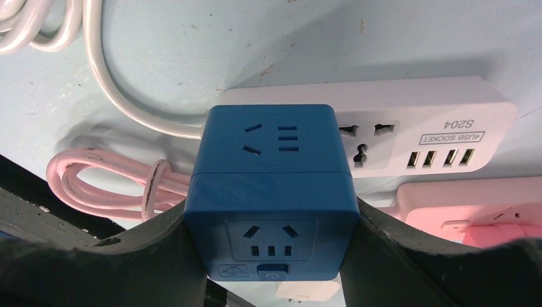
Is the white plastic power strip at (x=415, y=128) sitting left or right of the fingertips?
right
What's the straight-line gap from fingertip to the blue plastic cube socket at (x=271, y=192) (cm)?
6
